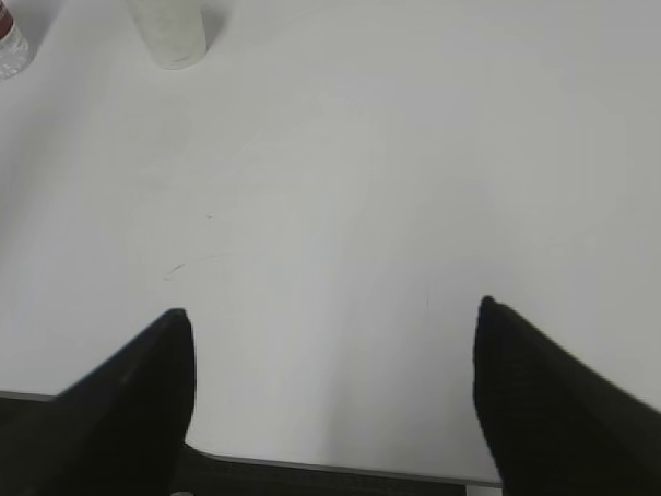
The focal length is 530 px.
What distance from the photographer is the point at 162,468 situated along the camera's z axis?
0.338ft

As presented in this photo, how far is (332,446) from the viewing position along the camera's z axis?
313 millimetres

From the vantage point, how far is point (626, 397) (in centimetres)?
8.3

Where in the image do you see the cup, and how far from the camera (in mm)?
(167, 26), 443 mm

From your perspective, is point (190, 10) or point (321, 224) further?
point (190, 10)

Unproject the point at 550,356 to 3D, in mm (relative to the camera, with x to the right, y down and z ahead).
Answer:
(38, 19, 94)

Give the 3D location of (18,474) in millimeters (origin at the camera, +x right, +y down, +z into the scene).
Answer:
(-36, 26, 64)

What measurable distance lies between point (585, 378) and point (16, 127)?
504 mm

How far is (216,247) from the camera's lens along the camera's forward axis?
1.272ft

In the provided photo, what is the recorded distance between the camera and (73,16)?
1.787ft

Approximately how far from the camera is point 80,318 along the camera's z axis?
36.5cm

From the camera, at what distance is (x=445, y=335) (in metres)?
0.342

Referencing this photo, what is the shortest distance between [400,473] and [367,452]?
0.82 inches

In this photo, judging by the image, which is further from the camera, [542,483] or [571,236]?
[571,236]

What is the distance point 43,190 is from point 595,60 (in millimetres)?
475

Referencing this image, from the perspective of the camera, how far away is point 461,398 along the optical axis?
12.66 inches

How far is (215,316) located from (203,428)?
0.071 m

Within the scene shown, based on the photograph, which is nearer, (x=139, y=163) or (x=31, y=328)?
(x=31, y=328)

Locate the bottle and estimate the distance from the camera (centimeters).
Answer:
[0, 40], 44.6 centimeters
